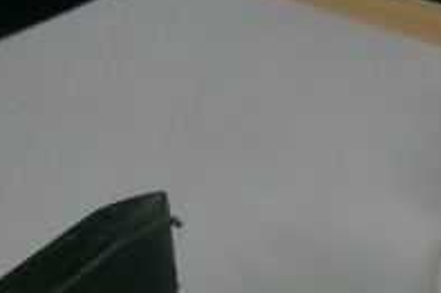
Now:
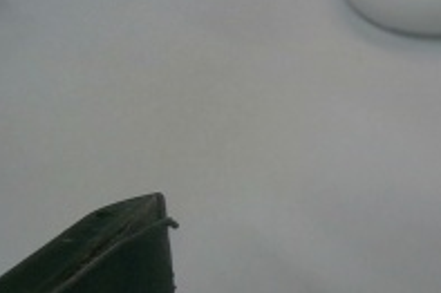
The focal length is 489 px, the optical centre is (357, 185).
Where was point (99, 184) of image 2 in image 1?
out of view
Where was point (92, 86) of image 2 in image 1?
out of view
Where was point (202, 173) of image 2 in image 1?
out of view
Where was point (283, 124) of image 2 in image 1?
out of view
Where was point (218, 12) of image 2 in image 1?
out of view
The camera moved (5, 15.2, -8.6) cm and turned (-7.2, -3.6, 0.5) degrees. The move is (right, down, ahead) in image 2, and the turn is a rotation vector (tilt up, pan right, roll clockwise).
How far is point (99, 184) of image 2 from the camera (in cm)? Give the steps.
Match in image 1: out of view, so can't triangulate
Estimated depth ≈ 21.1 cm
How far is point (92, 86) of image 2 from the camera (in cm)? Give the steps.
Match in image 1: out of view, so can't triangulate
Estimated depth ≈ 25.5 cm
